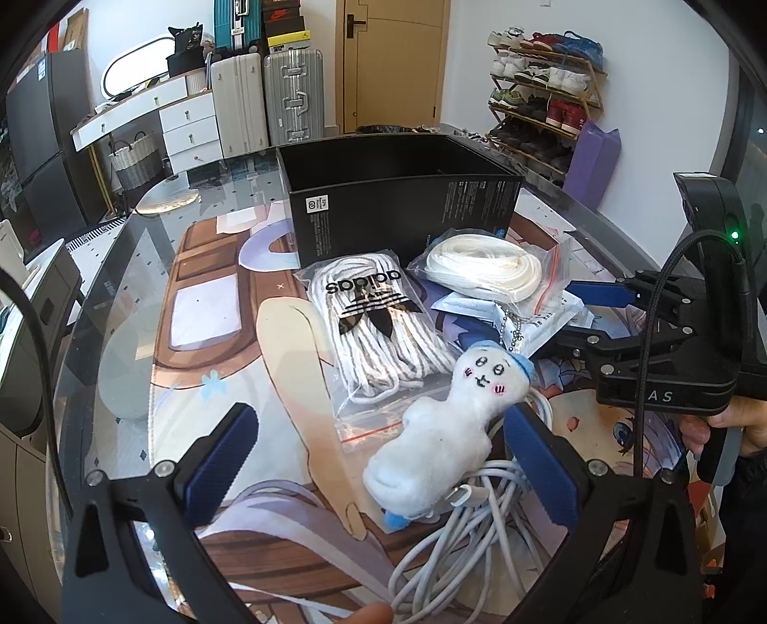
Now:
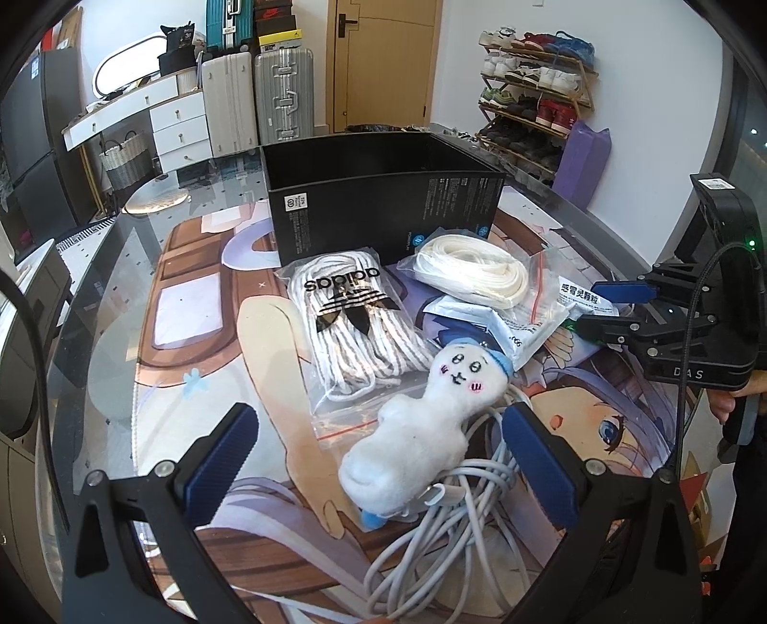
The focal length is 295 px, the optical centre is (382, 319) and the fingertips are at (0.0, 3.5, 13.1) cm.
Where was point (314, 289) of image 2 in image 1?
[336, 291]
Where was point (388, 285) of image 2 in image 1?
[409, 288]
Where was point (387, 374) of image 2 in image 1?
[410, 377]
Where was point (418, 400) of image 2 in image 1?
[443, 402]
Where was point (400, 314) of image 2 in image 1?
[421, 317]
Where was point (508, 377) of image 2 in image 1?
[530, 380]
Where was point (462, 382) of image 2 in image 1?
[486, 385]
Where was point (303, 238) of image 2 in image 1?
[323, 240]
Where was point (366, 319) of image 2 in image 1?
[389, 322]
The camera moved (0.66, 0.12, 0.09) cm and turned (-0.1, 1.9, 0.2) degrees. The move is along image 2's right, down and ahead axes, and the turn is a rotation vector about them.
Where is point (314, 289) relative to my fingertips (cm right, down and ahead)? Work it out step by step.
Match in image 1: (336, 291)
Lens distortion: small
Without the rotation = (336, 291) rotated by (0.1, -1.9, -0.2) degrees = (326, 290)
Parallax in x = 326 - 314 = 12 px
Pixels from centre = 326 - 382 = -56 px
Depth = (focal length * move right - pixels from centre * move ahead) / parallax = (295 * 0.66 - (-56) * 0.09) / 12 = (194.7 - (-5.04)) / 12 = 199.74 / 12 = 16.6 cm
Right of the camera = (x - centre x) * depth / focal length = (314 - 382) * 16.6 / 295 = -3.8 cm
Down from the camera = (y - centre y) * depth / focal length = (289 - 319) * 16.6 / 295 = -1.7 cm
From the fingertips = (right, down, depth) - fingertips = (-3.8, -1.7, 16.6) - (0.0, 3.5, 13.1) = (-3.8, -5.2, 3.5) cm
Between the fingers? no
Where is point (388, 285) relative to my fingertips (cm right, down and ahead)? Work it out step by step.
Match in image 1: (409, 288)
Lens distortion: small
Without the rotation = (409, 288) rotated by (0.1, -1.9, -0.2) degrees = (399, 287)
Parallax in x = 399 - 388 = 11 px
Pixels from centre = 399 - 382 = 17 px
Depth = (focal length * move right - pixels from centre * move ahead) / parallax = (295 * 0.66 - 17 * 0.09) / 11 = (194.7 - 1.53) / 11 = 193.17 / 11 = 17.6 cm
Right of the camera = (x - centre x) * depth / focal length = (388 - 382) * 17.6 / 295 = 0.4 cm
Down from the camera = (y - centre y) * depth / focal length = (285 - 319) * 17.6 / 295 = -2.0 cm
From the fingertips = (right, down, depth) - fingertips = (0.4, -2.0, 17.6) - (0.0, 3.5, 13.1) = (0.4, -5.5, 4.5) cm
Between the fingers? no
